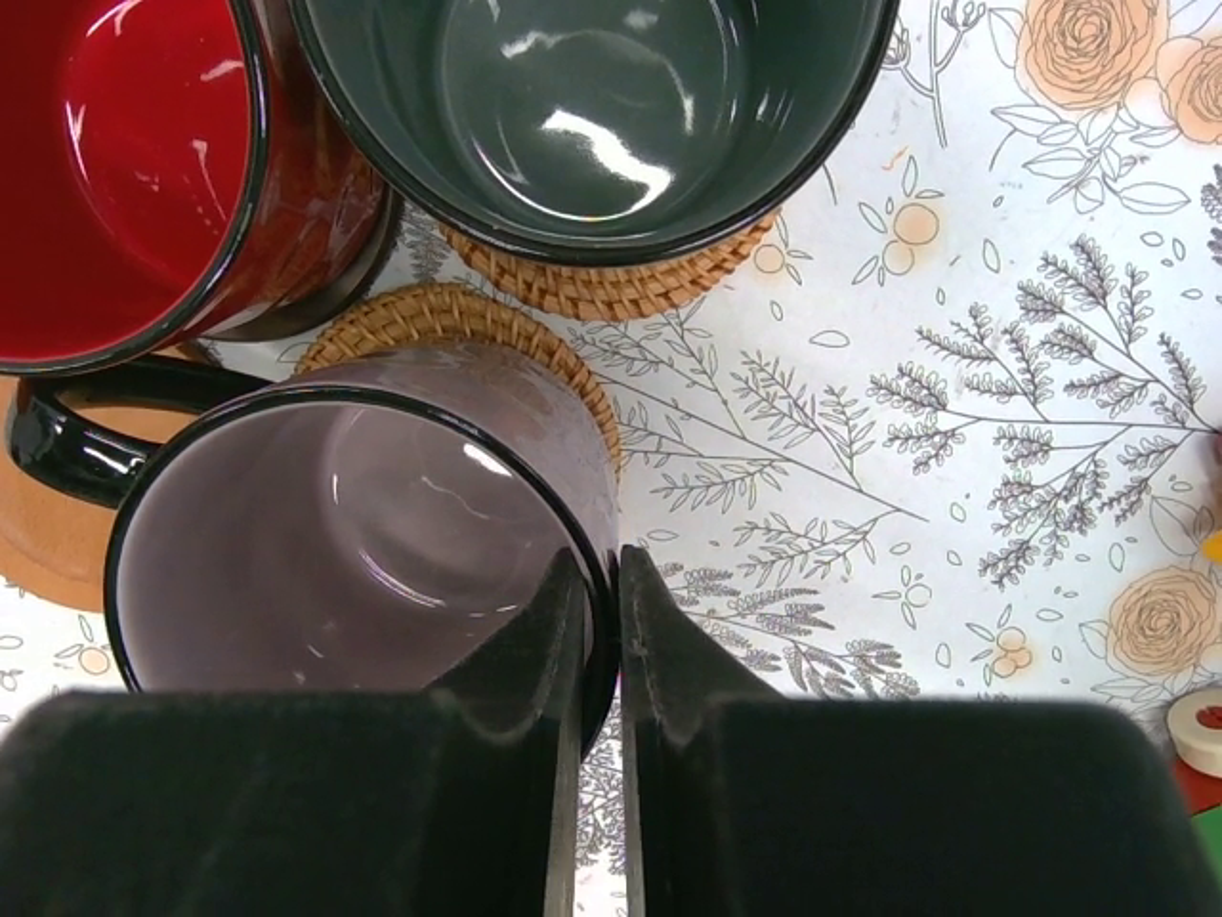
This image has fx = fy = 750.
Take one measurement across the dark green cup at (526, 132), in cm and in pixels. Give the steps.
Actual span ≈ 7.4 cm
Endpoints: (350, 132), (842, 132)
Span in pixels = 842 - 350 = 492 px
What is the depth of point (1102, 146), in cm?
20.6
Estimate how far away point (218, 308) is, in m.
0.127
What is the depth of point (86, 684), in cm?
23.5
